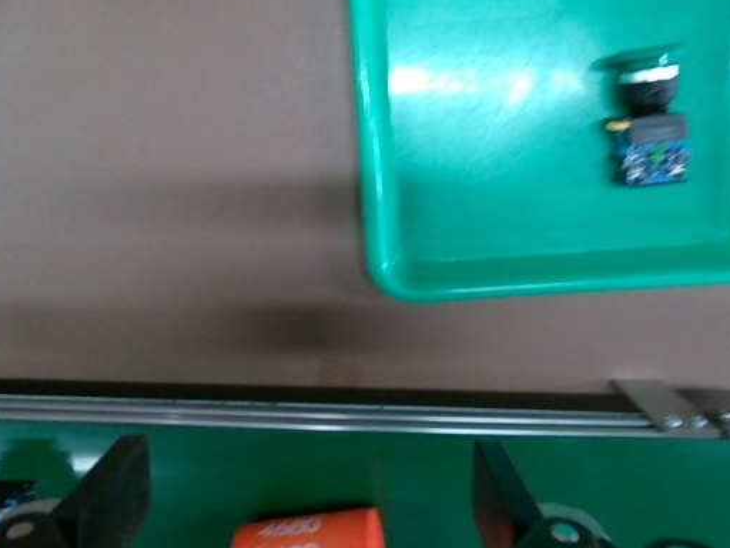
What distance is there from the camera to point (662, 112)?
1.032ft

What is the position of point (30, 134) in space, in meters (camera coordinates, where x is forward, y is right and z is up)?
(0.352, -0.220, 0.091)

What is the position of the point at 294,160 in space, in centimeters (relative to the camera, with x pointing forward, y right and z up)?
(35.1, -4.5, 7.3)

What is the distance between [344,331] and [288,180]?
109 millimetres

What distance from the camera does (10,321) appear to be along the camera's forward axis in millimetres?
385

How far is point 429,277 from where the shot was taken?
353 millimetres

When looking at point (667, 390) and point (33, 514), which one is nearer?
point (33, 514)

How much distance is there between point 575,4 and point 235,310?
28.8 centimetres

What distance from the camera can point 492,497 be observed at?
0.424ft

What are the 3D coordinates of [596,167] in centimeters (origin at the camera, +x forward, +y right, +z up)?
(34.7, 14.6, 6.7)

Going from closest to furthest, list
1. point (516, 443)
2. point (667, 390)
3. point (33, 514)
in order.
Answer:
point (33, 514) → point (516, 443) → point (667, 390)

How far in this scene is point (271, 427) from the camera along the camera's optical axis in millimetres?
323

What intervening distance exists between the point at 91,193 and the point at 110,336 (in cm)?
10.1

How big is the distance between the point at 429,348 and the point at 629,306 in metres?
0.135

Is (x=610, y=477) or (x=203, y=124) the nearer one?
(x=610, y=477)

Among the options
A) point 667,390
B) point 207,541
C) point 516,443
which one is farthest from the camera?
point 667,390

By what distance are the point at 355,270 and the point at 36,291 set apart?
0.224 m

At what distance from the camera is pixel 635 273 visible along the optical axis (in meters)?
0.342

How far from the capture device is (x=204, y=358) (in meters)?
0.388

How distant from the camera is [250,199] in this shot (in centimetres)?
35.8

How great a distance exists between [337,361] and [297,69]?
0.195 m

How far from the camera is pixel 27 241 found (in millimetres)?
370

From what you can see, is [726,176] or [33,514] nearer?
[33,514]
